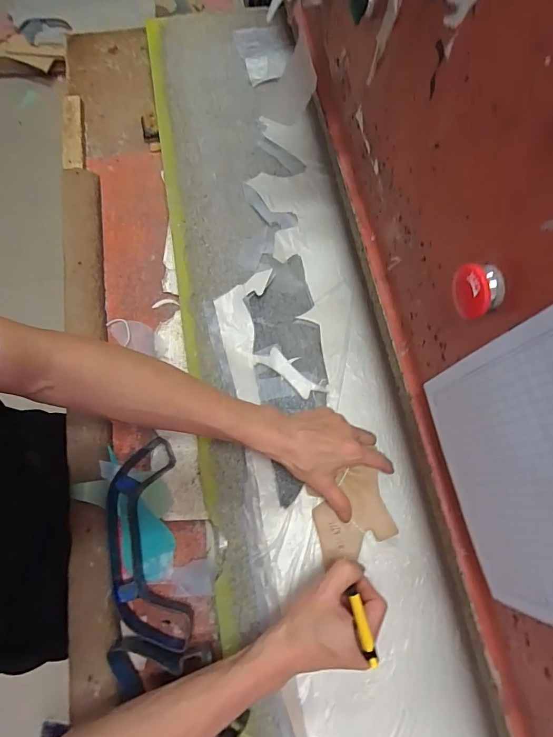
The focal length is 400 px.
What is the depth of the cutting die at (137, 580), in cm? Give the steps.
Edge pixels: (152, 439), (178, 652)
Physical size ≈ 26.0 cm
Size in the image = √((178 − 152)² + (652 − 439)²) = 215 px
Depth = focal length × physical size ÷ size in the image = 400 × 26.0 ÷ 215 = 48.4 cm
